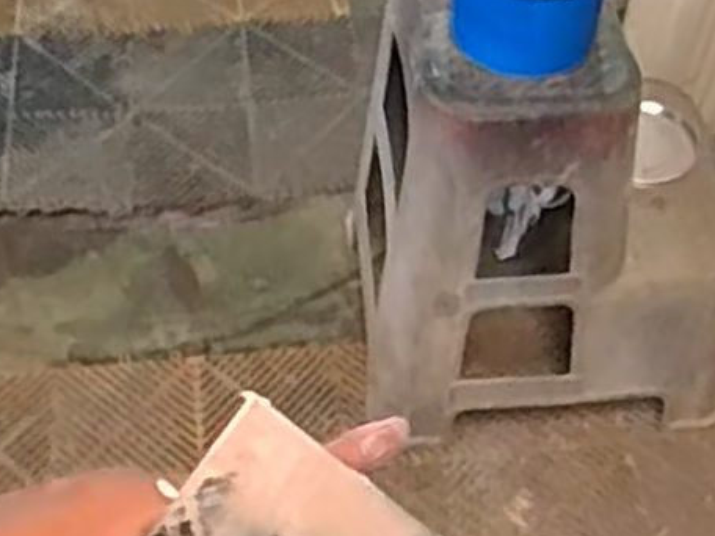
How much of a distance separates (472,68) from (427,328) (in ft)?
1.132

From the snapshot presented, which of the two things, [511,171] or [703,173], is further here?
[703,173]

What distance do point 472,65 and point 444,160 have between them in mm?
107

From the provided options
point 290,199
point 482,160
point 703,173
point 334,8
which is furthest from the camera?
point 334,8

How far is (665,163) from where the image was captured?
159.2cm

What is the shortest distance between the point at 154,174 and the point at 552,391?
755mm

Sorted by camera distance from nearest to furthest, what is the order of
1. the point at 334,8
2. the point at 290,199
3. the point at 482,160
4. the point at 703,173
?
the point at 482,160, the point at 703,173, the point at 290,199, the point at 334,8

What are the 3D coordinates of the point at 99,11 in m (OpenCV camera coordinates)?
(-0.459, -0.457, 2.096)

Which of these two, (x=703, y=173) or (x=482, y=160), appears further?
(x=703, y=173)

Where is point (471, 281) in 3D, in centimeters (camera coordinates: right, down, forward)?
(13.4, 1.5, 139.1)

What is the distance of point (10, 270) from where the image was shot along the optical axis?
180.2cm

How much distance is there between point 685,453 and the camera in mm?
1631

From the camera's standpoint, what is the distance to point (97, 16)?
2079mm

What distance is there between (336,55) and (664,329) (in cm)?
83.4

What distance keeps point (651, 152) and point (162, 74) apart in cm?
86.6

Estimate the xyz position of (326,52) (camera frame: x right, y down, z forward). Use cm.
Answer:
(-5.3, -37.9, 206.1)

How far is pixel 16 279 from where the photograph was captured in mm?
1801

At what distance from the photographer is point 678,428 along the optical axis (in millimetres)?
1642

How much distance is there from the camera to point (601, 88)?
123.5 centimetres

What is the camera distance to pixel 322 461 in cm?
35.2

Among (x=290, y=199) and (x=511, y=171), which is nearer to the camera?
(x=511, y=171)

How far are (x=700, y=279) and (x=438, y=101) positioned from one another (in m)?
0.432

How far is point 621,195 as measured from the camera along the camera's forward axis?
1.302m
